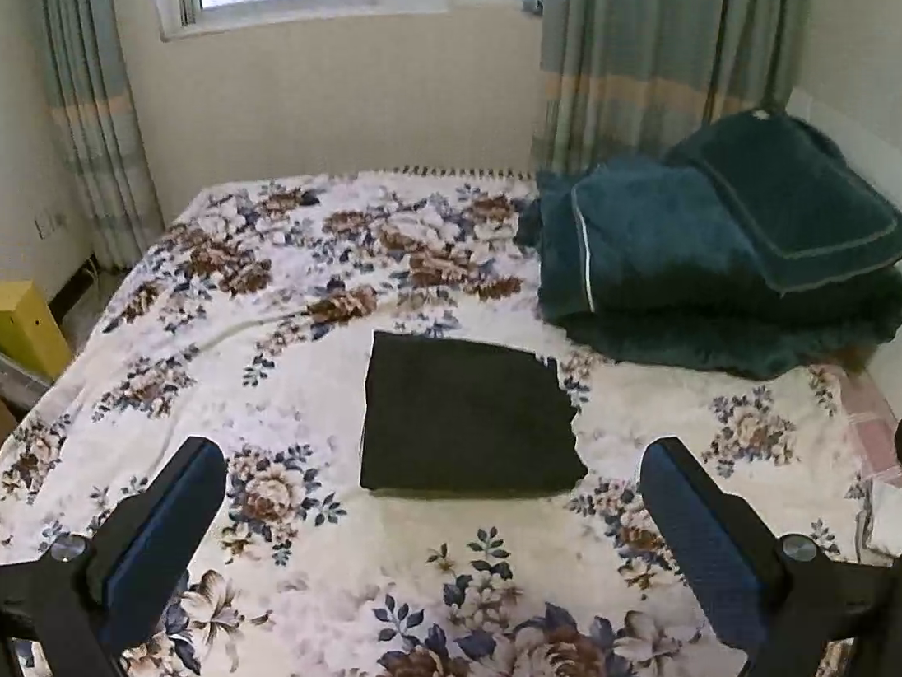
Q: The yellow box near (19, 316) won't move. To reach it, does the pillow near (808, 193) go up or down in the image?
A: down
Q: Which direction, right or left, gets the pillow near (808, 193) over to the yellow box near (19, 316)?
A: left
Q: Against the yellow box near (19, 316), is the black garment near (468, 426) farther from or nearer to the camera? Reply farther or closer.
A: closer
